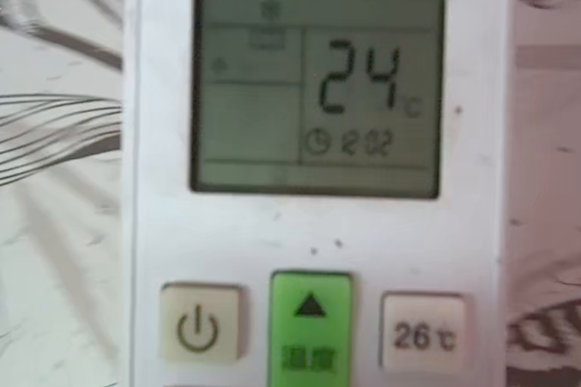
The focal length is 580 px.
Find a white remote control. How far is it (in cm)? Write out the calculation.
Pixel: (317, 52)
Edges: (126, 295), (503, 304)
Size in the image = √((503 − 126)² + (304 − 295)²) = 377 px
Real size ≈ 5.2 cm
Distance from the camera = focal length × real size ÷ size in the image = 580 × 5.2 ÷ 377 = 8.0 cm
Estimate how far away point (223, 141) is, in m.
0.080
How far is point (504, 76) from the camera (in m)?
0.079
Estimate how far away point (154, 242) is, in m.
0.081
